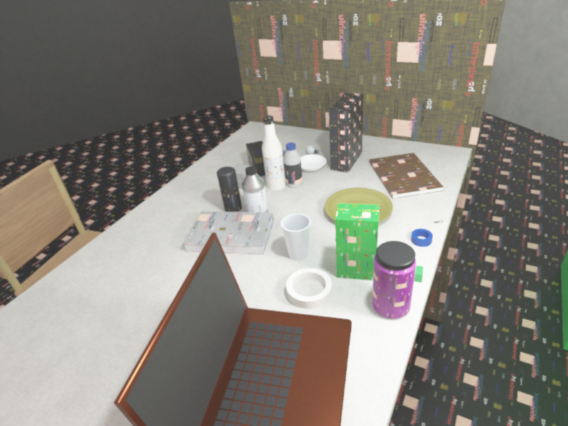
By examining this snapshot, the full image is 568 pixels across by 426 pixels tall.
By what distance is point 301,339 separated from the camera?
0.794 m

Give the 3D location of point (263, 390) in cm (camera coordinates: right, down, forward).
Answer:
(-3.6, 31.4, 71.1)

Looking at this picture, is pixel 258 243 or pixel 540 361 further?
pixel 540 361

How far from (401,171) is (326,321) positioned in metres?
0.636

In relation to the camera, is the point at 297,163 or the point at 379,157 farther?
the point at 379,157

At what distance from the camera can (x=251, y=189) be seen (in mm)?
1098

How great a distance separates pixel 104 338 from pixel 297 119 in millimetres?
1100

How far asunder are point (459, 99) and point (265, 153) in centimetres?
65.9

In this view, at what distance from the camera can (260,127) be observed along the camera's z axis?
1.686m

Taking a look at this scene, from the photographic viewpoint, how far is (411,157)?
133.5 centimetres

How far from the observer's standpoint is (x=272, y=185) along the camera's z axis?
126.3 cm

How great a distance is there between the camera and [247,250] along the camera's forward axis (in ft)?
3.384

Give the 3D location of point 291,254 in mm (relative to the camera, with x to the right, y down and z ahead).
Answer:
(18, 102, 991)

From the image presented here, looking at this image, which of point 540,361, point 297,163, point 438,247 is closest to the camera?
point 438,247

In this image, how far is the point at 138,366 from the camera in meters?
0.538

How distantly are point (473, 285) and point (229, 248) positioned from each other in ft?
5.003

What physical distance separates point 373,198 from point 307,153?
37.8 centimetres

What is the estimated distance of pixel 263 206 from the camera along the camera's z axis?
114.3 cm

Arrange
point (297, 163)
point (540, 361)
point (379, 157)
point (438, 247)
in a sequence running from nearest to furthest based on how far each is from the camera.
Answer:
point (438, 247) < point (297, 163) < point (379, 157) < point (540, 361)

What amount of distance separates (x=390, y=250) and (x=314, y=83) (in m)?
0.928

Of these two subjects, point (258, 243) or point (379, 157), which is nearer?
point (258, 243)

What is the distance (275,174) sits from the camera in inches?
48.75

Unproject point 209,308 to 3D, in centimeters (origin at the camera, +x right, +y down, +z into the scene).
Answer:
(-13.3, 17.1, 72.1)
